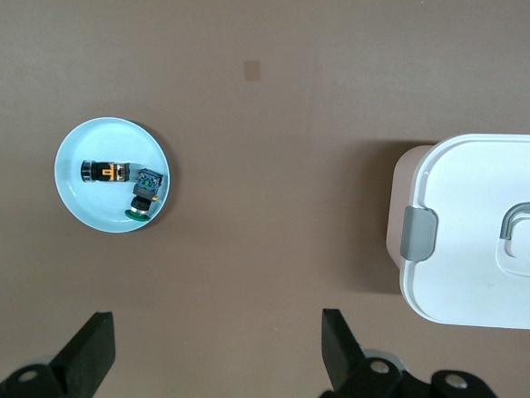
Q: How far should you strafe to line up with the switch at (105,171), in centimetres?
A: 19.7 centimetres left
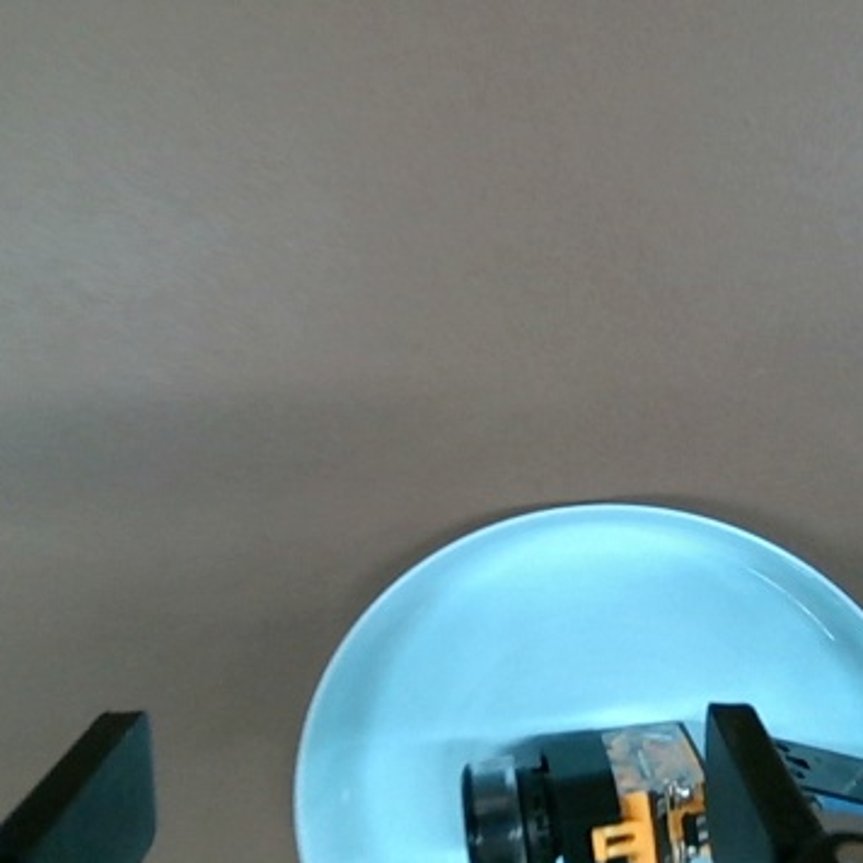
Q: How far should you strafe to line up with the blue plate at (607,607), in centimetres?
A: 4.3 centimetres right
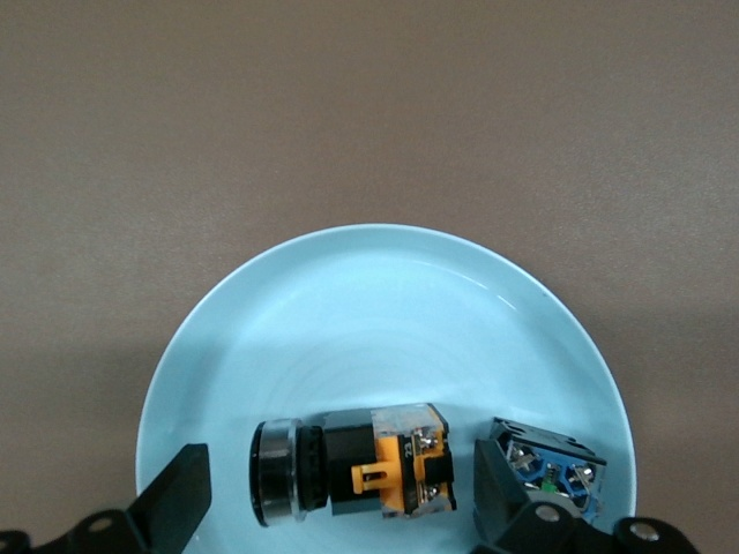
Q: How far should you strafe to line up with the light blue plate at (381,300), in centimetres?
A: 1.4 centimetres right
